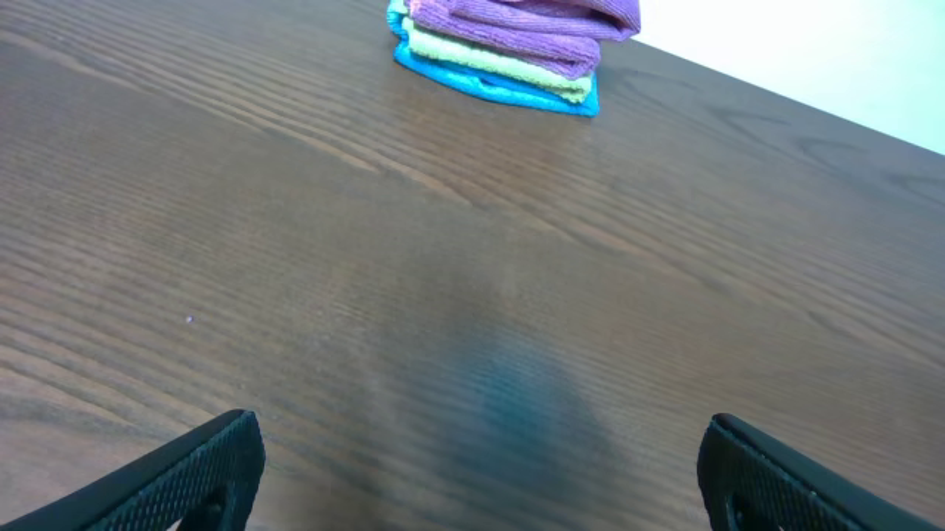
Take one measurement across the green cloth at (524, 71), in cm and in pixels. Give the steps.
Physical size ≈ 14.8 cm
Opposite edges: (408, 34), (588, 92)
Size in the image = √((588 − 408)² + (92 − 34)²) = 189 px
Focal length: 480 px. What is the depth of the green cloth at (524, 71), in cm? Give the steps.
Distance from the camera = focal length × physical size / size in the image = 480 × 14.8 / 189 = 37.6 cm
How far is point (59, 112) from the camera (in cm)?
27.1
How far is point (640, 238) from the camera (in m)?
0.327
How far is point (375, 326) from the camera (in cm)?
23.7
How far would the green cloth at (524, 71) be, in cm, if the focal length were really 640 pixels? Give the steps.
Distance from the camera = focal length × physical size / size in the image = 640 × 14.8 / 189 = 50.1 cm
